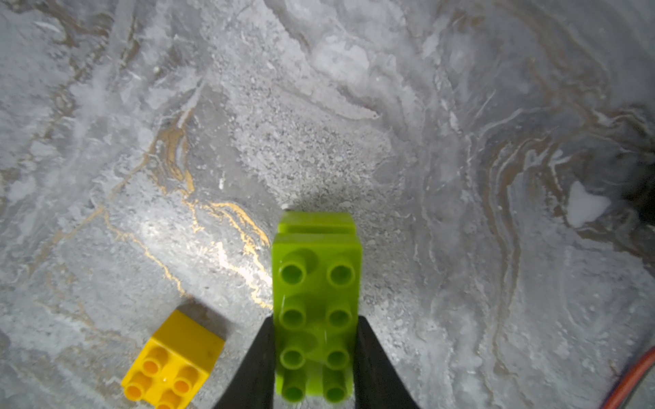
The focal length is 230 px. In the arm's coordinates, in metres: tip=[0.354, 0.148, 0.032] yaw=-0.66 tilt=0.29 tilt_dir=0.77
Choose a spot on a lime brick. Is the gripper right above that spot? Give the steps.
Lime brick: pixel (316, 307)
Spot straight below the gripper: (319, 330)
Gap right in the picture ≈ -0.001 m
Gap up in the picture ≈ 0.016 m
Picture right, in the arm's axes = (cos(yaw), sin(yaw)) = (cos(-0.66), sin(-0.66)) = (0.790, -0.613)
Picture up, in the arm's axes = (-sin(yaw), cos(yaw)) = (0.613, 0.790)
Move = gap right × picture right + gap up × picture up = -0.001 × (0.790, -0.613) + 0.016 × (0.613, 0.790) = (0.009, 0.013) m
Goal = tip + move = (0.354, 0.148) + (0.009, 0.013) = (0.363, 0.161) m
Distance to move = √(0.009² + 0.013²) = 0.016 m
Lined up (within 0.02 m)? 0.016 < 0.02, so yes
